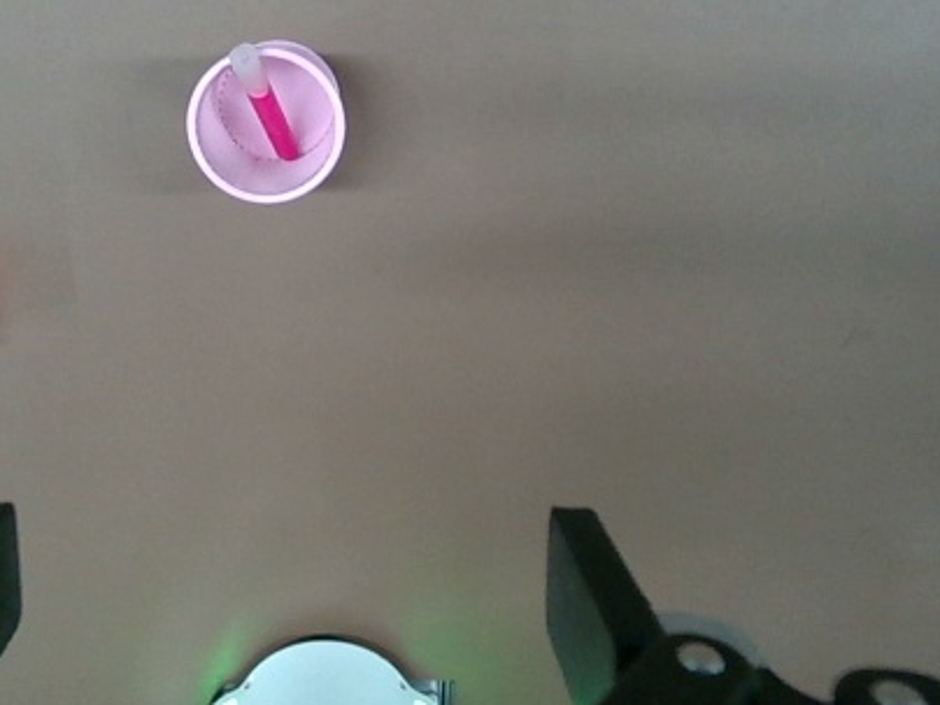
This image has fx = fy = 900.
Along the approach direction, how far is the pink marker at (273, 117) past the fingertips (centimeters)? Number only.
39.3
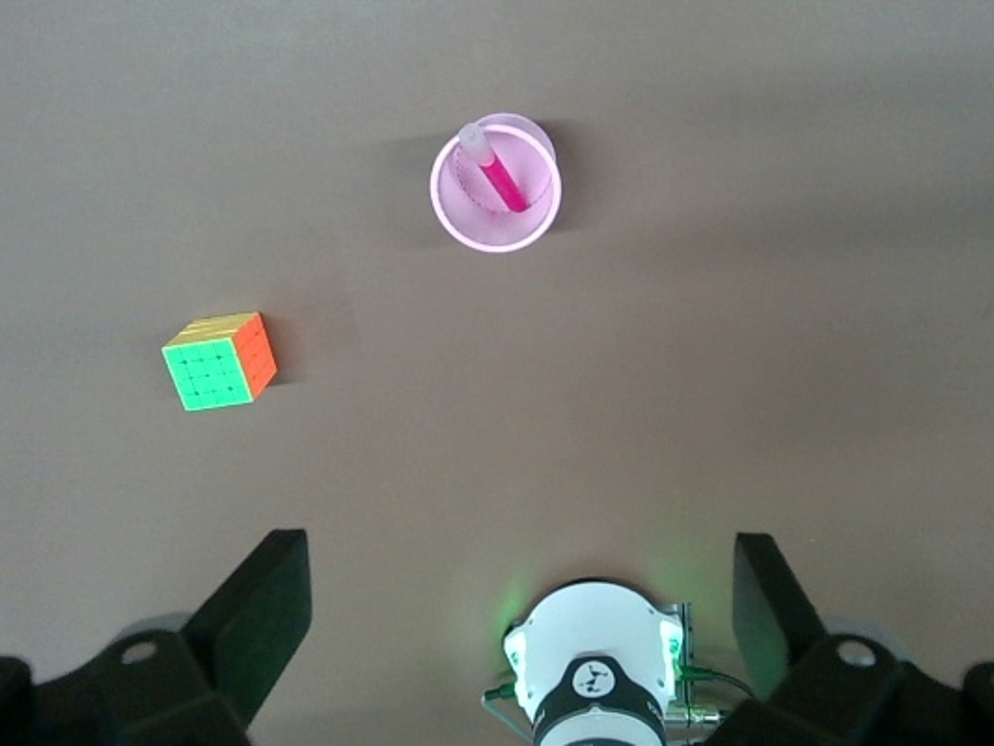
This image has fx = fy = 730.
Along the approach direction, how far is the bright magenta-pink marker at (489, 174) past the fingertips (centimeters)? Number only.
37.0
